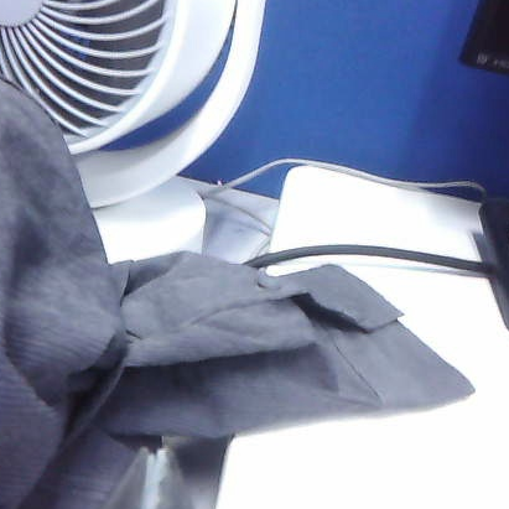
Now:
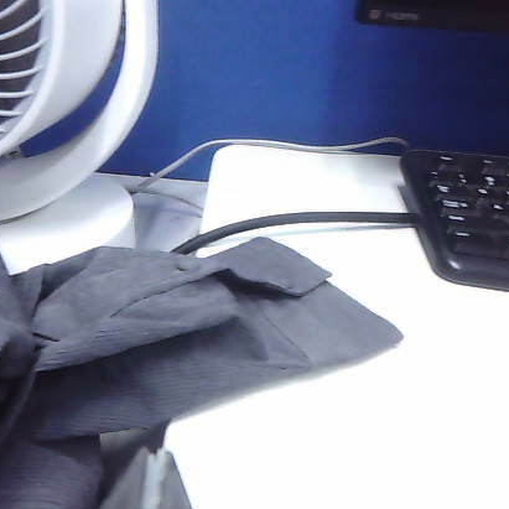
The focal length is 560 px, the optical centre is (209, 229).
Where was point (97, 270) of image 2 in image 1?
[181, 274]
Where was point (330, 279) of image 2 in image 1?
[400, 318]
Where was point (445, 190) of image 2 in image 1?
out of view
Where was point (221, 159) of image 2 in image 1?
[295, 178]
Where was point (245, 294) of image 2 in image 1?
[317, 320]
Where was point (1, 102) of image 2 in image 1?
[108, 97]
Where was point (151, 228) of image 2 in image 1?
[215, 236]
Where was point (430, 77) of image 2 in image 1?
out of view
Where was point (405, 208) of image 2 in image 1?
[480, 257]
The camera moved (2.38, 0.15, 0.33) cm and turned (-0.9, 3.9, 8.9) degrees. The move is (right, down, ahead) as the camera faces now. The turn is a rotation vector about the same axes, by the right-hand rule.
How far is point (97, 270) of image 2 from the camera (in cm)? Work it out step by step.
Same point in image 1: (181, 274)
Lens distortion: small
Corrected for the turn = (181, 274) rotated by (0.9, -3.9, -8.9) degrees = (149, 272)
Parallax in x = 149 - 97 = 52 px
Pixels from centre = 149 - 209 = -60 px
Depth = (focal length × move right - pixels from centre × move ahead) / parallax = (560 × 2.38 - (-60) × 0.33) / 52 = (1332.8 - (-19.8)) / 52 = 1352.6 / 52 = 26.0 cm
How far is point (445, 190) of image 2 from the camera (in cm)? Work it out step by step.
Same point in image 1: out of view, so can't triangulate
Depth by eye ≈ 40.2 cm
